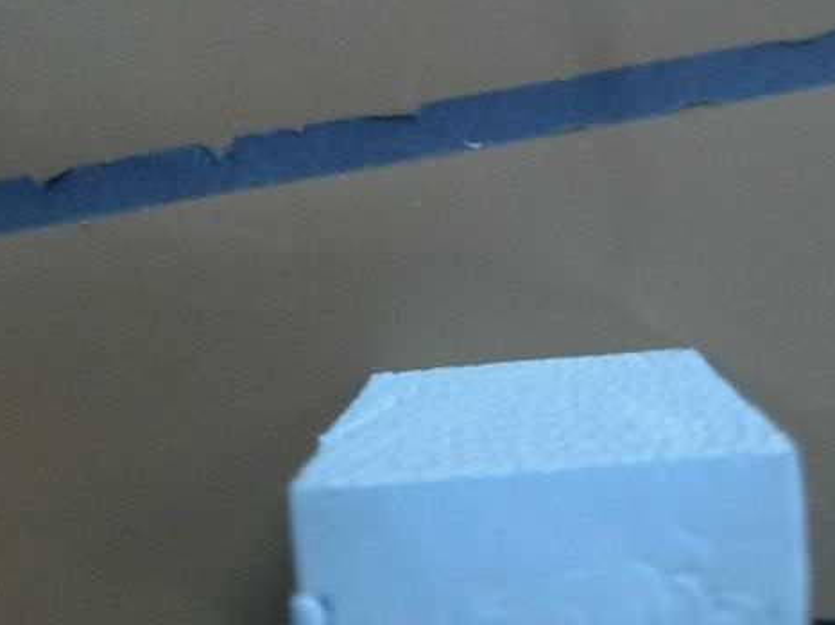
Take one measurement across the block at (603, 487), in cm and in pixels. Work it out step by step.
Real size: about 6.1 cm
Opposite edges: (291, 487), (801, 487)
Size in the image = 801 - 291 = 510 px
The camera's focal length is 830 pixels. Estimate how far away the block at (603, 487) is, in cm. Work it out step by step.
Depth = focal length * real size / size in the image = 830 * 6.1 / 510 = 9.9 cm
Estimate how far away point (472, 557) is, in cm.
9.6
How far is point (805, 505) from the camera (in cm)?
15.6
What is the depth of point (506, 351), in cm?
15.3
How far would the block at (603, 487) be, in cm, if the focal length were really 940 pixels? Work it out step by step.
Depth = focal length * real size / size in the image = 940 * 6.1 / 510 = 11.2 cm
